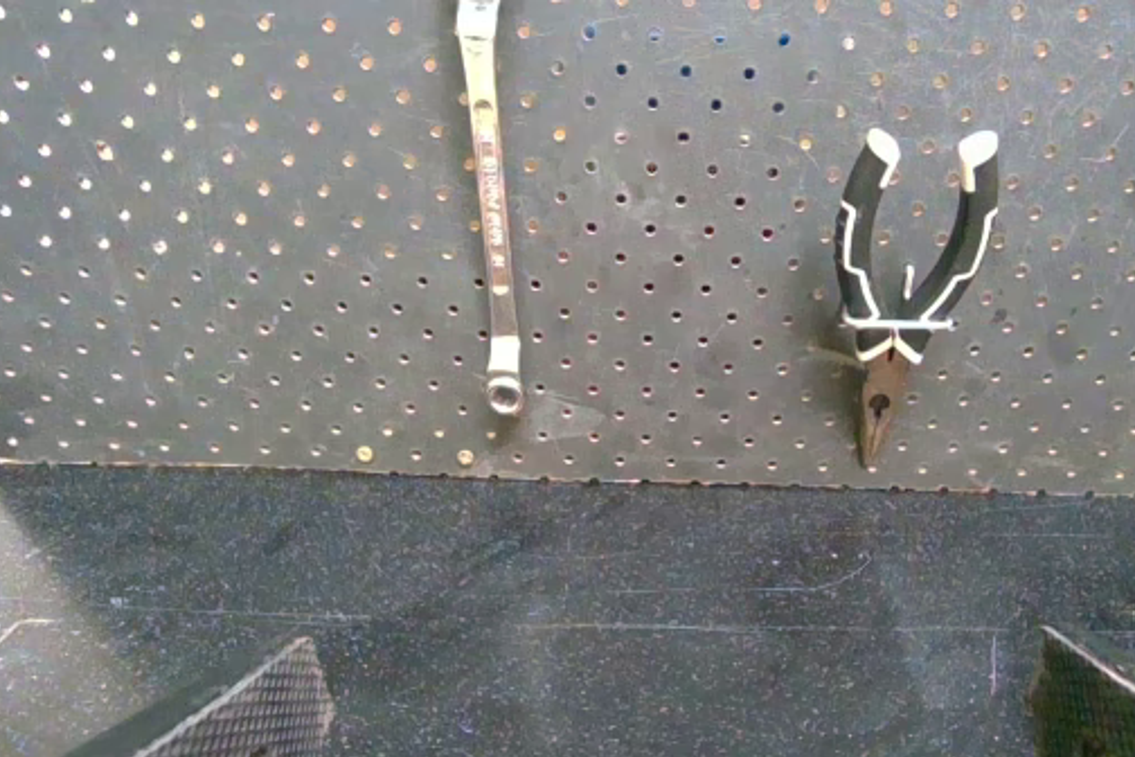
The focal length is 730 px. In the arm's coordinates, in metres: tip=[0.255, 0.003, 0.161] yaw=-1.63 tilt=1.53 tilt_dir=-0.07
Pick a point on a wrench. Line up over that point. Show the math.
Wrench: at (489, 206)
Where the gripper would land: below the image
Offset right in the image: about -0.086 m
Offset up in the image: about 0.242 m
Image right, in the arm's axes = (cos(yaw), sin(yaw)) = (cos(-1.63), sin(-1.63)) = (-0.059, -0.998)
Image up, in the arm's axes = (-sin(yaw), cos(yaw)) = (0.998, -0.059)
Move = offset right * image right + offset up * image up = -0.086 * (-0.059, -0.998) + 0.242 * (0.998, -0.059) = (0.247, 0.072) m
Target = tip + move = (0.255, 0.003) + (0.247, 0.072) = (0.502, 0.075) m
Length of the move = sqrt(0.247^2 + 0.072^2) = 0.257 m
Lined up before moving (within 0.02 m)? 0.257 >= 0.02, so no
